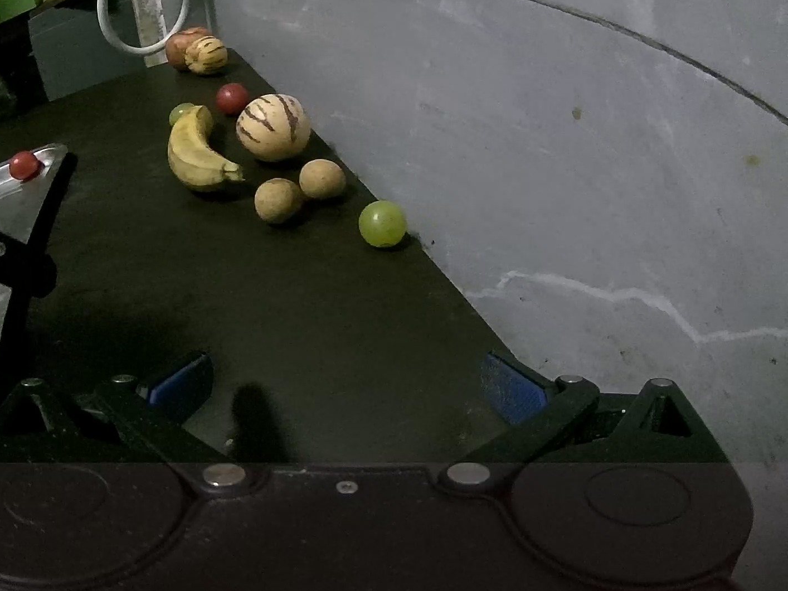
Operator: If held right in front of the wrist camera, which would block more of the view, the green grape @ (380, 223) or the tan round fruit @ (272, 125)?
Robot: The tan round fruit
Operator: Should the camera swing right or left to carry the tan round fruit @ (272, 125) away from the centre of the view?
Robot: Right
